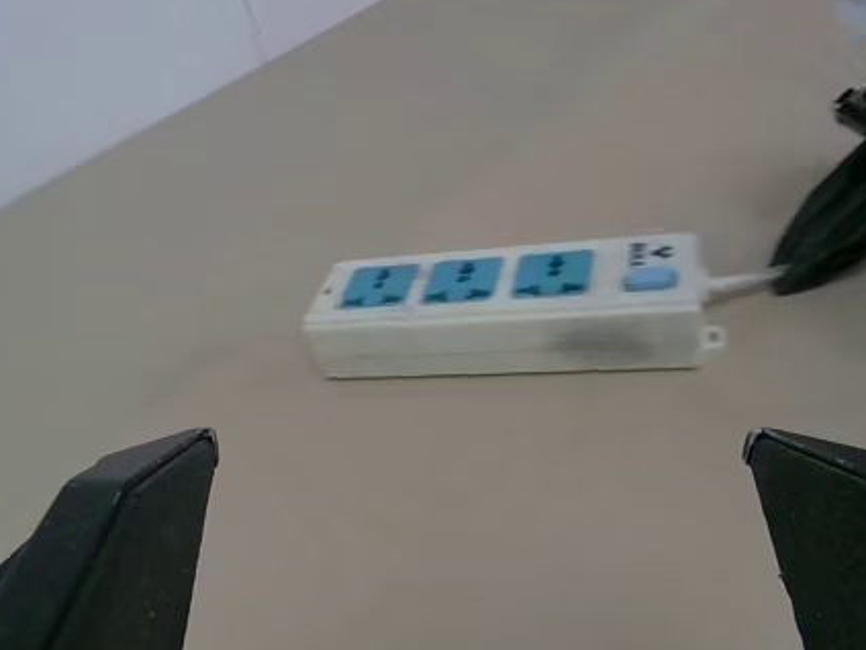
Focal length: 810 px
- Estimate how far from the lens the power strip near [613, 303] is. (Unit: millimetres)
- approximately 313mm
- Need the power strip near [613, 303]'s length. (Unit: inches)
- approximately 7in
